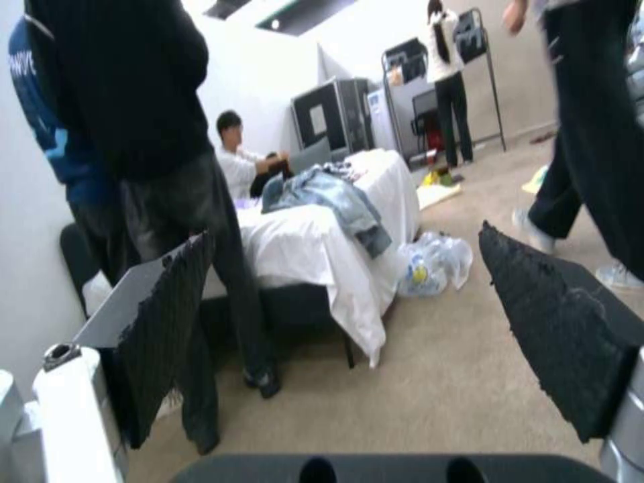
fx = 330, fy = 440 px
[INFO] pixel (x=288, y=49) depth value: 17.8 feet.
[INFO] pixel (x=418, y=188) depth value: 12.1 feet.
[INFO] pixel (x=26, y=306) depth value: 6.7 feet.
